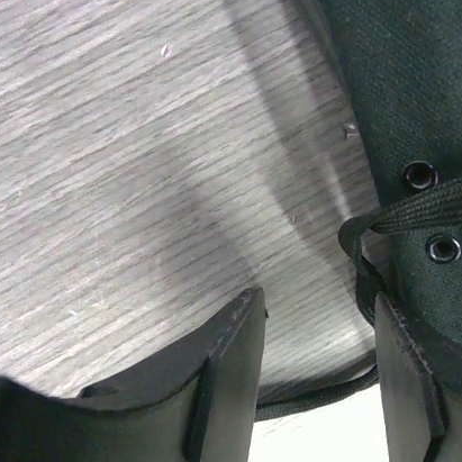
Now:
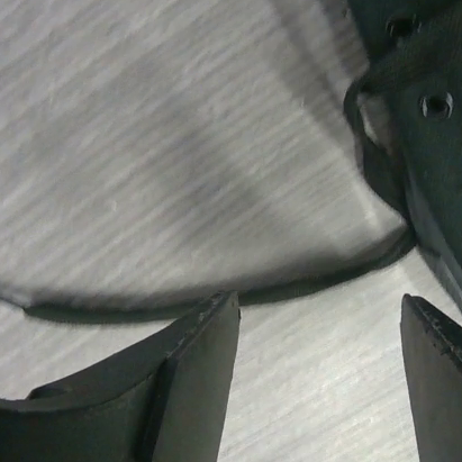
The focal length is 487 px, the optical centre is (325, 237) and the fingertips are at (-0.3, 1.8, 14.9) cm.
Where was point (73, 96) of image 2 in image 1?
[43, 197]
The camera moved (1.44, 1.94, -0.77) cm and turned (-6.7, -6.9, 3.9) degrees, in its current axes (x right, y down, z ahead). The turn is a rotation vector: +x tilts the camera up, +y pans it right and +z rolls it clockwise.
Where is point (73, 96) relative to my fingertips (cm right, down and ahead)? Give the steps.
In image 1: (43, 197)
Lens distortion: small
Without the rotation = (43, 197) rotated by (6.7, 6.9, -3.9) degrees = (110, 160)
Disparity in y = 160 - 96 = 64 px
Pixels from centre = 160 - 237 = -77 px
Depth = (focal length * move down - pixels from centre * move ahead) / disparity = (487 * 1.94 - (-77) * (-0.77)) / 64 = (944.78 - 59.29) / 64 = 885.49 / 64 = 13.8 cm
Right of the camera = (x - centre x) * depth / focal length = (73 - 325) * 13.8 / 487 = -7.1 cm
Down from the camera = (y - centre y) * depth / focal length = (96 - 237) * 13.8 / 487 = -4.0 cm
Offset = (right, down, depth) - fingertips = (-7.1, -4.0, 13.8) - (-0.3, 1.8, 14.9) = (-6.8, -5.8, -1.1) cm
Between the fingers? no
